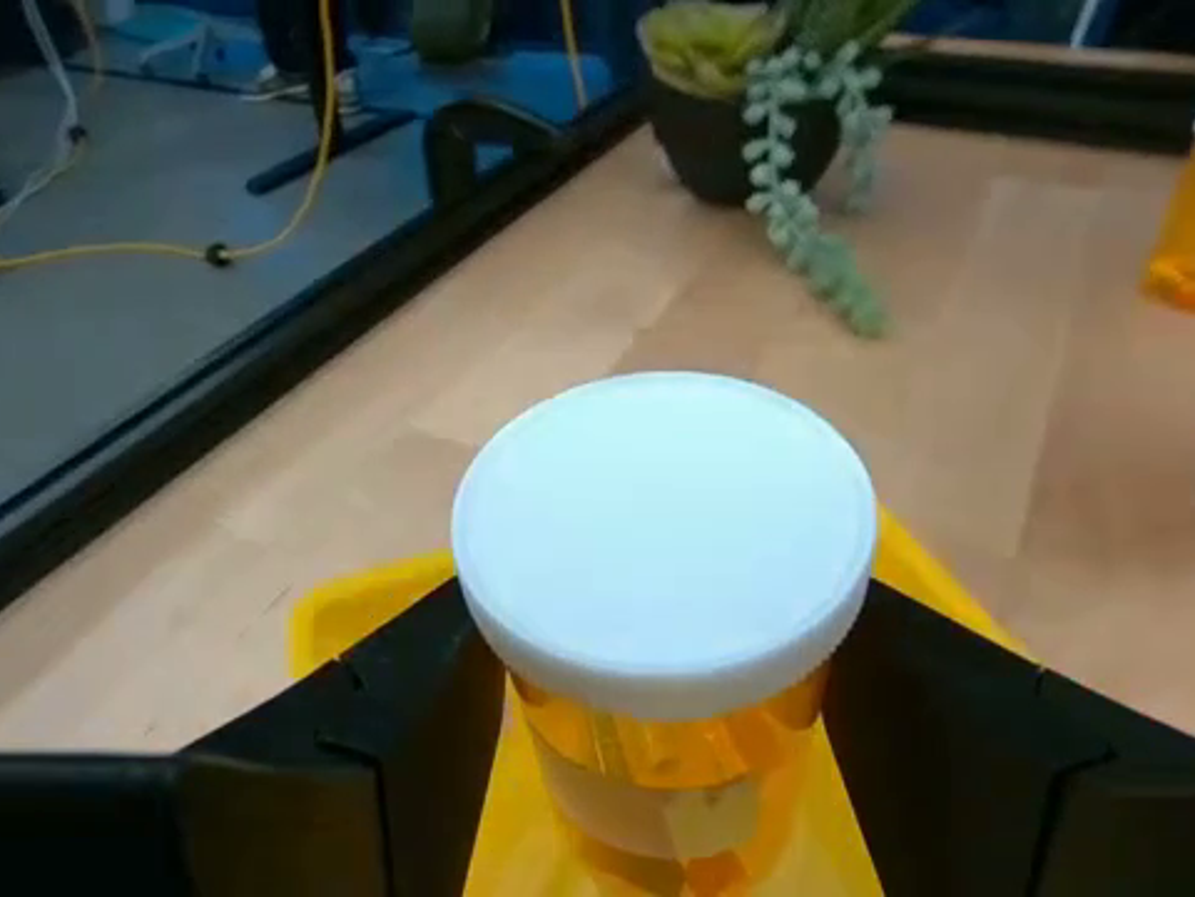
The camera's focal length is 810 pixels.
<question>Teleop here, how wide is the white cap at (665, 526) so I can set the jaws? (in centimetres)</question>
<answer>Maybe 4.1 centimeters.</answer>
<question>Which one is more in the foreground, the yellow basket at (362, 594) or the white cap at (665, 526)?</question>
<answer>The white cap is closest.</answer>
